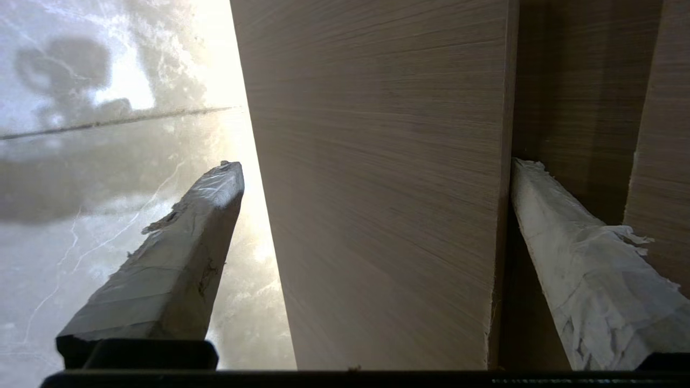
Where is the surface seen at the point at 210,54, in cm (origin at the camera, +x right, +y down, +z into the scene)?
(-19.0, -19.8, 48.7)

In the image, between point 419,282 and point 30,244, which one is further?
point 30,244

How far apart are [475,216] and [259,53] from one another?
8.27 inches

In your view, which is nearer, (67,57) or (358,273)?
(358,273)

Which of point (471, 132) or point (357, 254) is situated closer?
point (471, 132)

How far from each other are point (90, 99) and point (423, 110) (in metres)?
0.462

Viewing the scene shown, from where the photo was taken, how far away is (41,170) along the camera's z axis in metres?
0.419

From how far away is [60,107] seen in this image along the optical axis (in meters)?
0.416

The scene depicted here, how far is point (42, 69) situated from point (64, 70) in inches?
0.80

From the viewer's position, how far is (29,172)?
0.414 meters

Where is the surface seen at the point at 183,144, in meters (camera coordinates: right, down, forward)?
(-0.232, -0.072, 0.495)

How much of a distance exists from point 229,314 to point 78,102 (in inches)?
15.18

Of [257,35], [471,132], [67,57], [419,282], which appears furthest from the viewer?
[67,57]

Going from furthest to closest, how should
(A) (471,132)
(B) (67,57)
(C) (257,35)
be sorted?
1. (B) (67,57)
2. (C) (257,35)
3. (A) (471,132)

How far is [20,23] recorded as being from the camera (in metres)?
0.383

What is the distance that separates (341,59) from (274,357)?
24.95 inches

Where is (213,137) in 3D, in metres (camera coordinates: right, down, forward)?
(-0.197, -0.085, 0.515)

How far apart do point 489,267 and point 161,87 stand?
0.484 metres

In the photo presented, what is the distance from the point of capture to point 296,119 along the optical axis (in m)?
0.238

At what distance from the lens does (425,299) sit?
0.169 metres

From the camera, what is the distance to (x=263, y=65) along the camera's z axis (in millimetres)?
262

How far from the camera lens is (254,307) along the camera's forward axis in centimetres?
61.6

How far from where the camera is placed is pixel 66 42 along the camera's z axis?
1.331 ft
